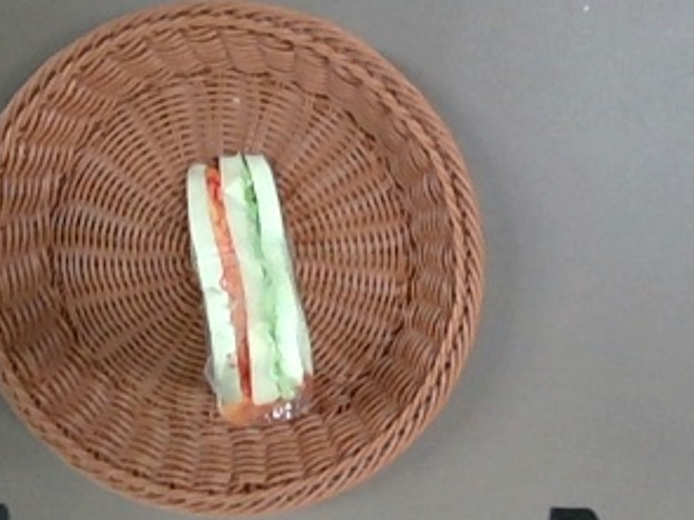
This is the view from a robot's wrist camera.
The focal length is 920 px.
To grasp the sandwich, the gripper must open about 4.9 centimetres.
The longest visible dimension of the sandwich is 14.7 centimetres.
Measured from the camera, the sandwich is 47.3 centimetres away.
